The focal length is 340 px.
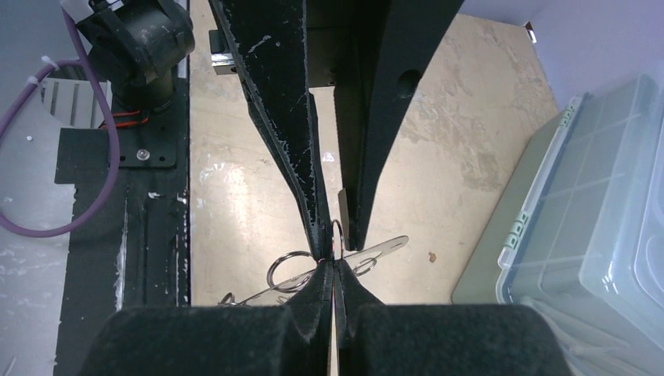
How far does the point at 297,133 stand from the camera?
0.352 feet

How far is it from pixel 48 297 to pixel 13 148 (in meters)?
0.163

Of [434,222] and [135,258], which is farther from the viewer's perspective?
[434,222]

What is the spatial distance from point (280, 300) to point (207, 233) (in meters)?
0.114

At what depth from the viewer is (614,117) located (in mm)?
443

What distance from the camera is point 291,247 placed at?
42.0 cm

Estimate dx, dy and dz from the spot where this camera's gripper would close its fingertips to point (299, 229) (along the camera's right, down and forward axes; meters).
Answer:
(-0.046, 0.011, 0.285)

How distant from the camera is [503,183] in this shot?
577 millimetres

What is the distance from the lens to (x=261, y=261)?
40.3 cm

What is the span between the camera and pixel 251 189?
16.90 inches

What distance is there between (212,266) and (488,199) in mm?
429

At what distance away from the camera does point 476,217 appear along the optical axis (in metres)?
0.532

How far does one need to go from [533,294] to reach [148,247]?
16.01 inches

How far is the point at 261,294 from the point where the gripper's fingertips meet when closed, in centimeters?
26.6

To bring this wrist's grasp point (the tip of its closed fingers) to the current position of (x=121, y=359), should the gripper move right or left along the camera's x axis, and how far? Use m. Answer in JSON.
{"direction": "left", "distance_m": 0.018}

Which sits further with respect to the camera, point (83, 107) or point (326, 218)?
point (83, 107)

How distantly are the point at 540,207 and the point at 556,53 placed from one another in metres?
0.514

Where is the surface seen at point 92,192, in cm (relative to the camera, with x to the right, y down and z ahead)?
(-26.4, 0.1, 36.0)

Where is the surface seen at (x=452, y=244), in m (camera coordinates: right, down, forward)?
(0.168, 0.078, 0.498)

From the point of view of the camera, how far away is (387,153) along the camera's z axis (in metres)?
0.120

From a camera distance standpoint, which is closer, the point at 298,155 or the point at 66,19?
the point at 298,155

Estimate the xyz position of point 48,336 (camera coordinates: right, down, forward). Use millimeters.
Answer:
(-267, 133, 309)

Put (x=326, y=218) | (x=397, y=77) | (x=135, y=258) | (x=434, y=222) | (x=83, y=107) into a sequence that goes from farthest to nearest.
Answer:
(x=434, y=222), (x=83, y=107), (x=135, y=258), (x=326, y=218), (x=397, y=77)

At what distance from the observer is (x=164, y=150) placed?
0.401 metres

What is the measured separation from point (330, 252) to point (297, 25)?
0.303 ft

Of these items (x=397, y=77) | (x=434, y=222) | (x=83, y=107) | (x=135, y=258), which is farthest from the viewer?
(x=434, y=222)

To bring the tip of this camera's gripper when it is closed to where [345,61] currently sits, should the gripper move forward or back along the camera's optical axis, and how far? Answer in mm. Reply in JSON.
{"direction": "back", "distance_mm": 32}
